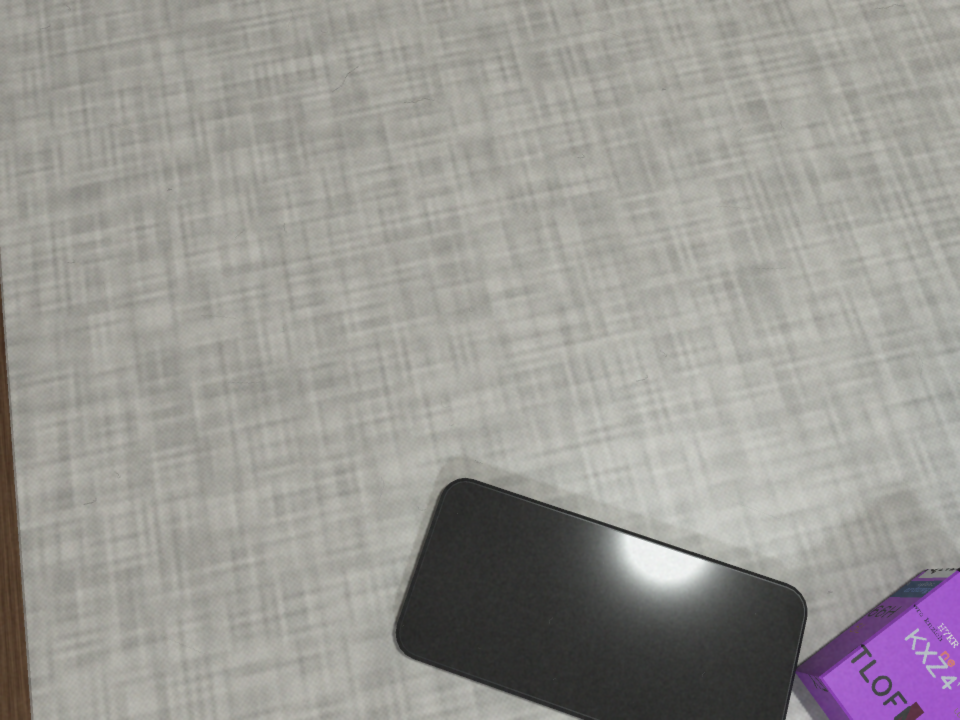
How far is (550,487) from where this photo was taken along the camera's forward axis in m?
0.334

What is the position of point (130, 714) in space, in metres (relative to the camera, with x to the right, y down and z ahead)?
(-0.134, 0.136, 0.311)

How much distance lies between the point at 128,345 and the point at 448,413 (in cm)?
14.2

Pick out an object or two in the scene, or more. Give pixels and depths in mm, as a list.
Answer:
- phone (596, 615): 312 mm

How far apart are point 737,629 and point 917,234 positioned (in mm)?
194

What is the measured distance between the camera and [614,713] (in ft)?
0.994

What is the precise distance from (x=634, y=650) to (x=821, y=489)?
103 millimetres

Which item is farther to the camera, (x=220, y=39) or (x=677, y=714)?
(x=220, y=39)

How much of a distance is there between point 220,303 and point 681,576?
0.225 m

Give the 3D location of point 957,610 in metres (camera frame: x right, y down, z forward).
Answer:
(0.174, 0.091, 0.296)

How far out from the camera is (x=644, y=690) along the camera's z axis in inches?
12.01

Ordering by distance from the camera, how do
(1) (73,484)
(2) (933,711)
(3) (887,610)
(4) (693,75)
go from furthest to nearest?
(4) (693,75) → (1) (73,484) → (3) (887,610) → (2) (933,711)

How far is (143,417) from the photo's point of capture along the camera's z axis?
343 millimetres

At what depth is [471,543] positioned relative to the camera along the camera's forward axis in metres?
0.320

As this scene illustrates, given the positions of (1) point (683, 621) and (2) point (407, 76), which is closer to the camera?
(1) point (683, 621)

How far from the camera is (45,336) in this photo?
35.3 cm

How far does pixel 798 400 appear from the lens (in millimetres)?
344

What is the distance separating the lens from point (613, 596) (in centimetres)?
31.4
